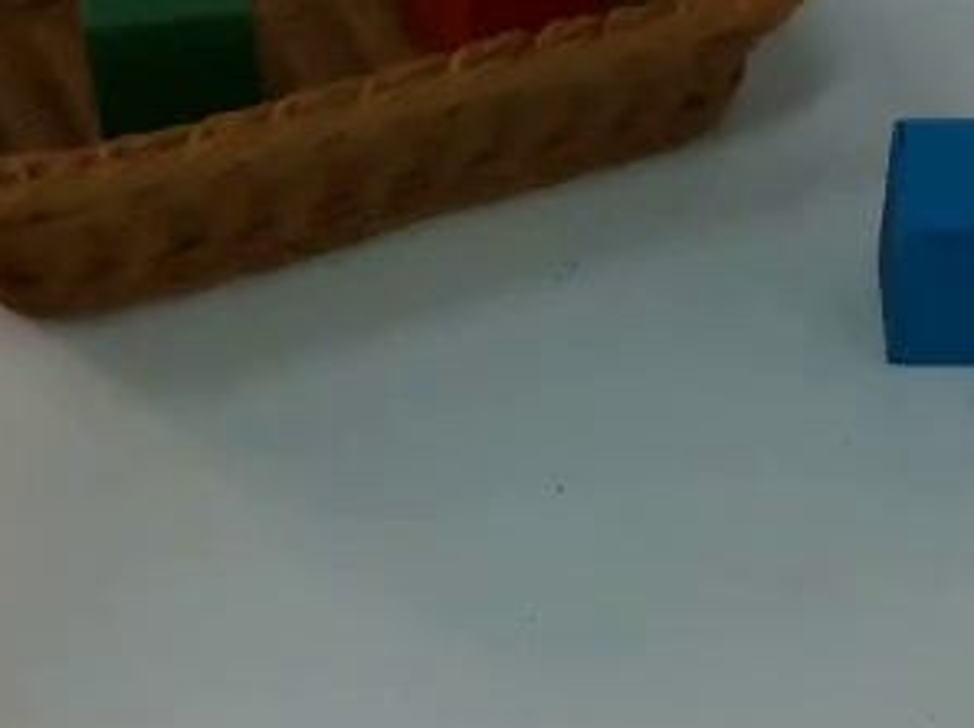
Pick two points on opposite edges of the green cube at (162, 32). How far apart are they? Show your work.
Physical size ≈ 4.8 cm
Edge pixels: (85, 43), (254, 19)
Size in the image = √((254 - 85)² + (43 - 19)²) = 171 px
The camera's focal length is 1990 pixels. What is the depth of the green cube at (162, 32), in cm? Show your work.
Distance = focal length × physical size / size in the image = 1990 × 4.8 / 171 = 55.9 cm
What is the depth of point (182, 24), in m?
0.58
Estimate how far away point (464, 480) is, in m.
0.54
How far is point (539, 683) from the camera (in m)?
0.49
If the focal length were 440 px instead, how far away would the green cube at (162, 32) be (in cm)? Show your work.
Distance = focal length × physical size / size in the image = 440 × 4.8 / 171 = 12.4 cm
